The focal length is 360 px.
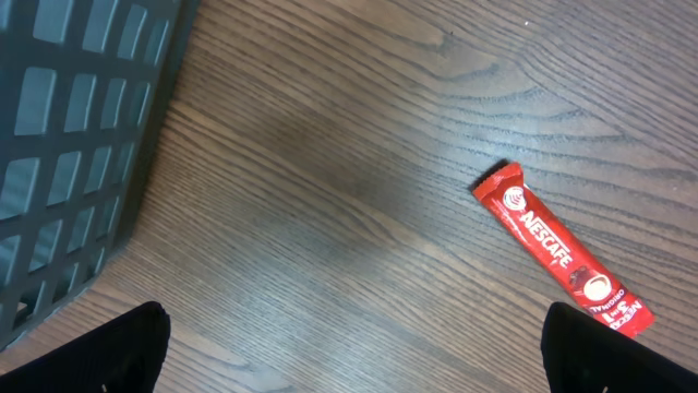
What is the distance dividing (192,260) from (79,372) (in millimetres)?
224

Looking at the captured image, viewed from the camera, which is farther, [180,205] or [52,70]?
[180,205]

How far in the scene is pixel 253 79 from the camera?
0.798 ft

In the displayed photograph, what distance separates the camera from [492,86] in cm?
23.0

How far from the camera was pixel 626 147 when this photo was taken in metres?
0.229

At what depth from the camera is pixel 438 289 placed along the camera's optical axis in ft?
0.850

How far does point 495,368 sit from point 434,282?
8.4 cm

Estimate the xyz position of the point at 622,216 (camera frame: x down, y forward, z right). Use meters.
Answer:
(0.013, 0.237, 0.184)

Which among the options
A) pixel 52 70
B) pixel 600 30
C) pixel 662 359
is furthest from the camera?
pixel 600 30

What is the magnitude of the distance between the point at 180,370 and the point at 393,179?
9.40 inches

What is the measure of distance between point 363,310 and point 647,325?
0.195 m

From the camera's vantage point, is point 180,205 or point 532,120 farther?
point 180,205

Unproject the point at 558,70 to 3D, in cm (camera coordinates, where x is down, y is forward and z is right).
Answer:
(-8.1, 22.4, 13.3)

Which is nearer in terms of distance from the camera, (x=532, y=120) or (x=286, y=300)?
(x=532, y=120)

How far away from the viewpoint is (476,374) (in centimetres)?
26.9

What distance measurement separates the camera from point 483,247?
0.820 ft

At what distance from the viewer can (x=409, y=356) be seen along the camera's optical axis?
0.891 ft

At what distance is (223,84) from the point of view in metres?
0.246

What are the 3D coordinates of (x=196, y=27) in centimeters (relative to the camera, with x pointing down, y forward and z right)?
(-11.6, 24.0, -10.5)

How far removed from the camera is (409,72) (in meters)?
0.233

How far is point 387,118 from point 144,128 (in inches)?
6.12

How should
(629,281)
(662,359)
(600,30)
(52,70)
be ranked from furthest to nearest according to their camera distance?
(629,281) > (600,30) > (52,70) > (662,359)

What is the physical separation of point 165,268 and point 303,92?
0.174m
